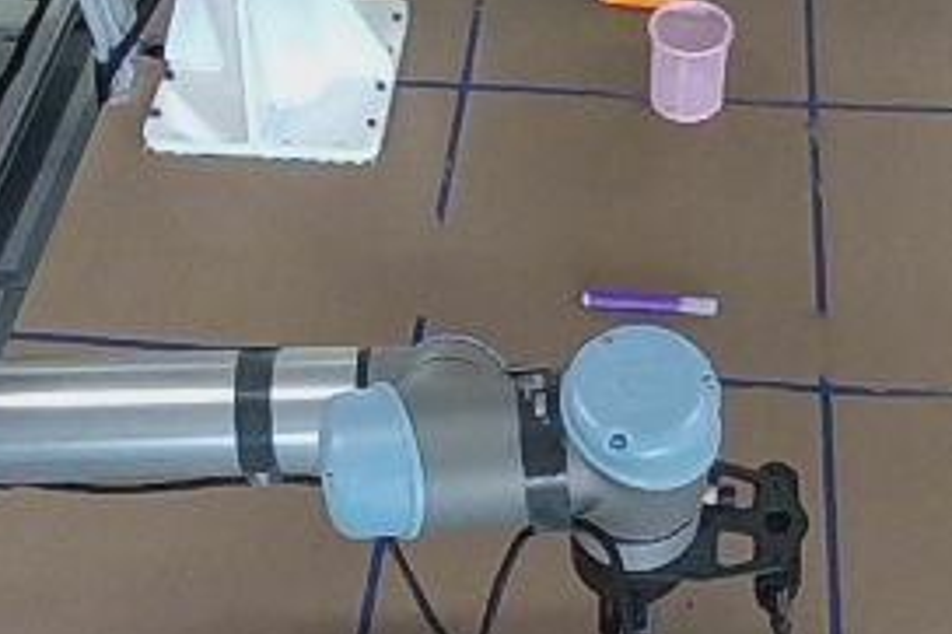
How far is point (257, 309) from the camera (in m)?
1.294
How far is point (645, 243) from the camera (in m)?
1.348
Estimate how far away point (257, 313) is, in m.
1.293
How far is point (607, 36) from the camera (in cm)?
153.8
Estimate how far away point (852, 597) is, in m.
1.115
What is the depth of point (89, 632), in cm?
109.5
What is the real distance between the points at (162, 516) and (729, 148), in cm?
71.5
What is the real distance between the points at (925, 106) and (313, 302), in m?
0.724
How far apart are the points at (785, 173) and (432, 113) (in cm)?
40.1
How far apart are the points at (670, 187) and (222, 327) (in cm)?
49.2
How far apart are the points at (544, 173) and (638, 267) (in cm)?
16.7
